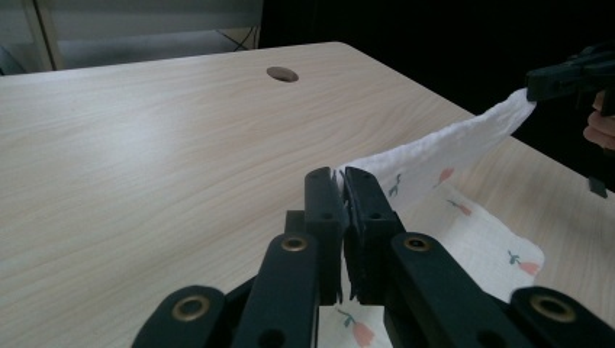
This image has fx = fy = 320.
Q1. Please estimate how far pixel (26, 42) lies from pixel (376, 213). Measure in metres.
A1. 1.506 metres.

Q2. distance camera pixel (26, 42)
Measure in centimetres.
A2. 109.9 centimetres.

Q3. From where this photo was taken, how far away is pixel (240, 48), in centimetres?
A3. 199.6 centimetres.

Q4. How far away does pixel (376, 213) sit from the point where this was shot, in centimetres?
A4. 7.9 centimetres.

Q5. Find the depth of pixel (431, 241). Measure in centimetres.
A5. 7.1 centimetres.

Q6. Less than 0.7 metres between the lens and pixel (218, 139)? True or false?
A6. True.

